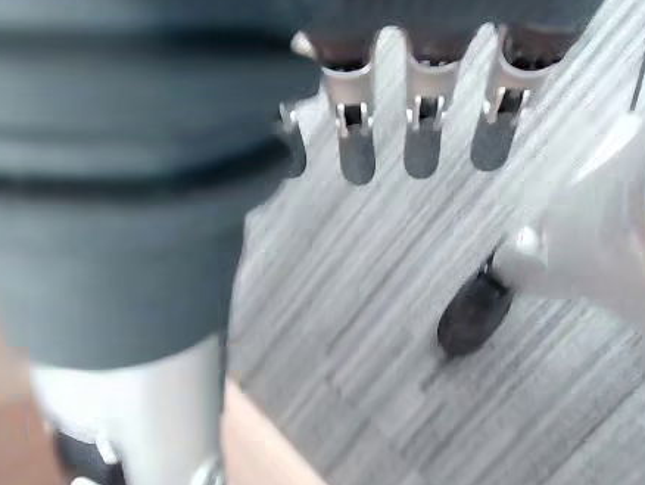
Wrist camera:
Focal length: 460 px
| greater camera distance (pixel (508, 11), pixel (442, 288)) | Pixel (442, 288). |
| greater camera distance (pixel (446, 364), pixel (237, 115)) | Pixel (446, 364). |
| greater camera distance (pixel (134, 298), pixel (333, 255)) | Pixel (333, 255). |
| pixel (19, 283) depth (from camera) | 6.6 cm. |
| pixel (446, 364) / pixel (134, 298) distance | 58.1 cm. |
